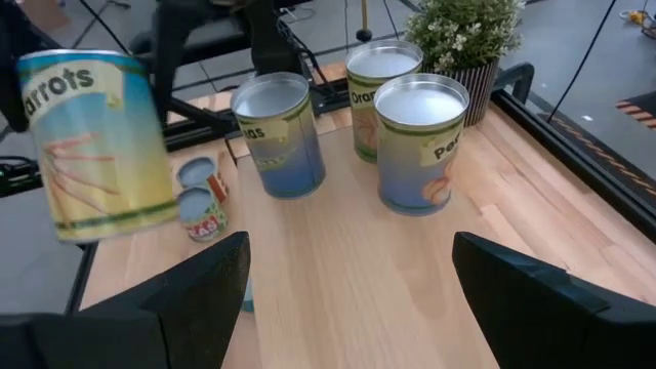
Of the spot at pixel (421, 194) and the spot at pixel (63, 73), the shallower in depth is the spot at pixel (63, 73).
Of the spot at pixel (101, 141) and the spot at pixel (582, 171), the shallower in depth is the spot at pixel (101, 141).
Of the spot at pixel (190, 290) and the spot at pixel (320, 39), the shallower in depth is the spot at pixel (190, 290).
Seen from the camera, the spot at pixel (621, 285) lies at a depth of 36.4 cm.
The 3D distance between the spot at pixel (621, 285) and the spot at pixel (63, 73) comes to 53.0 cm.
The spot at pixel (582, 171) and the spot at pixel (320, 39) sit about 257.7 cm from each other.
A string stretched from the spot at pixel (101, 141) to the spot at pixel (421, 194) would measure 22.5 cm.
